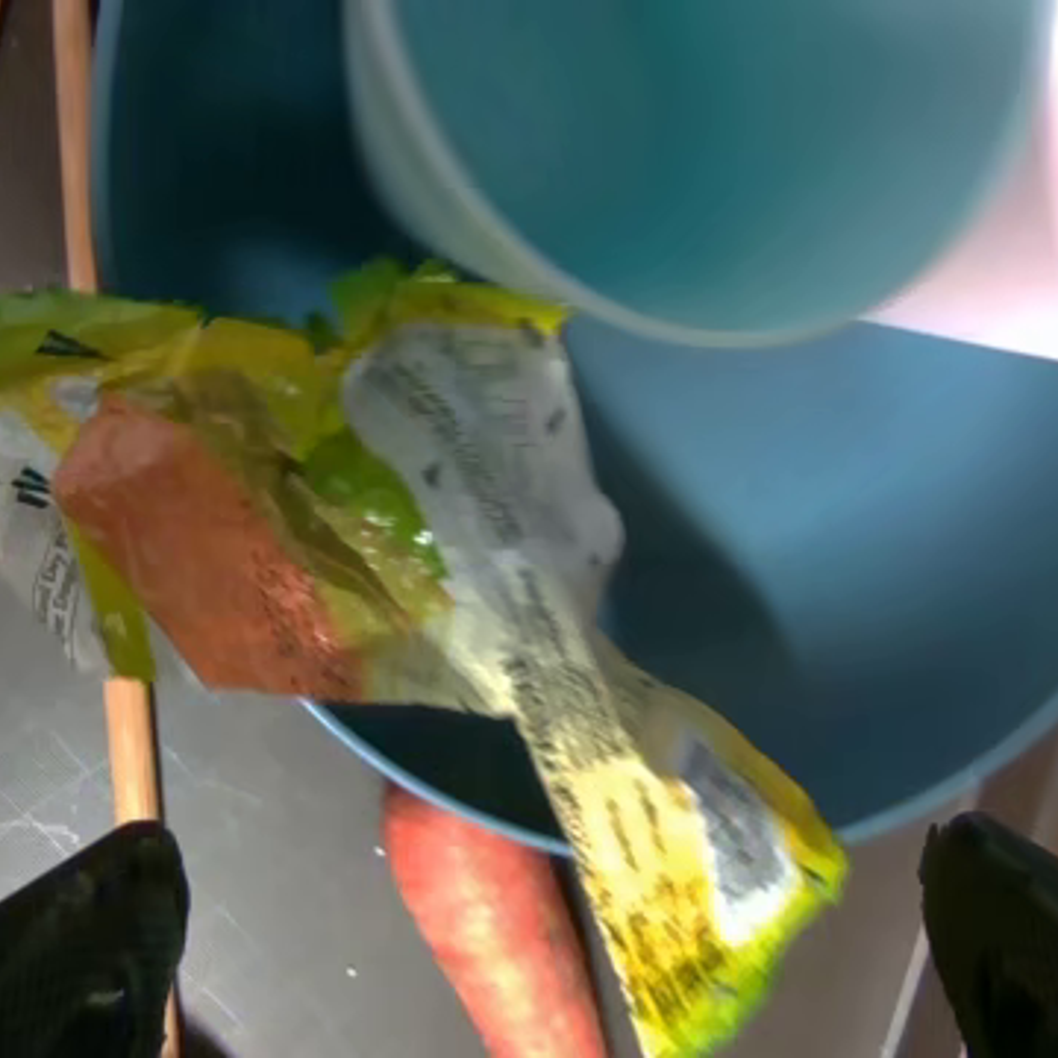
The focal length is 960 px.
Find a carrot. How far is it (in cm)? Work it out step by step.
Location: (474, 880)
Edge pixels: (433, 952), (559, 889)
Apparent span = sqrt((559 - 433)**2 + (952 - 889)**2) = 141 px
Physical span ~ 2.6 cm
Depth = focal length * physical span / apparent span = 960 * 2.6 / 141 = 17.7 cm
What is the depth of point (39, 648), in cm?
16.4
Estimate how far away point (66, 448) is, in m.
0.103
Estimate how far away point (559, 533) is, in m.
0.142
